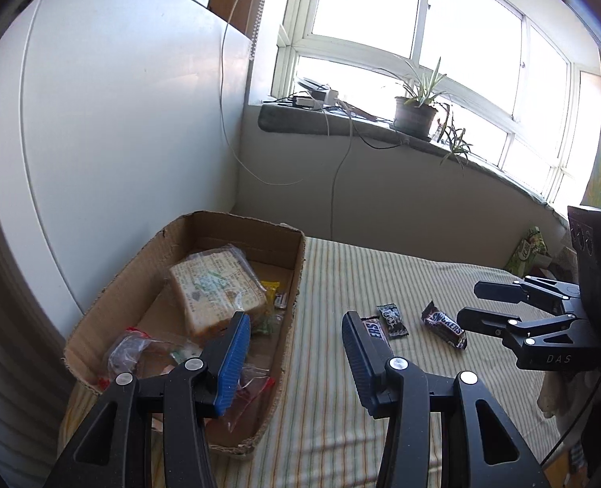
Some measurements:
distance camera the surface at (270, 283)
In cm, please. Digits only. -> 28.5
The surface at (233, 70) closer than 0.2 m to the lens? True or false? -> False.
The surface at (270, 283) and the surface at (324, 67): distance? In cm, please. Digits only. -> 135.4
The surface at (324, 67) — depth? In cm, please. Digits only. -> 112.2
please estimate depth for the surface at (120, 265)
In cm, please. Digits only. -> 23.6
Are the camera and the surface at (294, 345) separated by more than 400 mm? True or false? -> False.
